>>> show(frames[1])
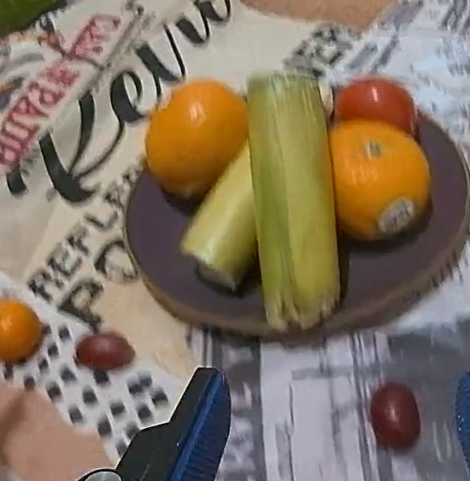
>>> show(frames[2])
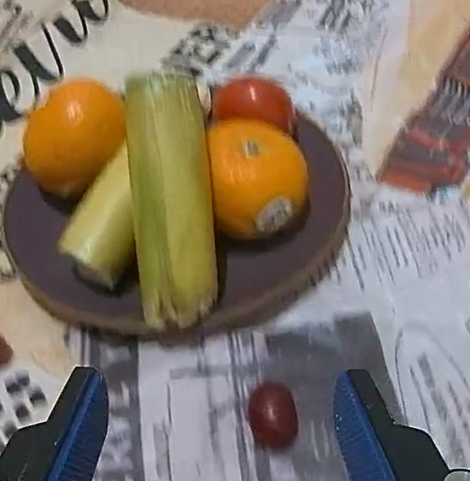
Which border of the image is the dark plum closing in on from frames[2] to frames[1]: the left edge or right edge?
Right edge.
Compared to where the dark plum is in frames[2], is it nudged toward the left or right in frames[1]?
Right.
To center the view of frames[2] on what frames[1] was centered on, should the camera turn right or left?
Left.
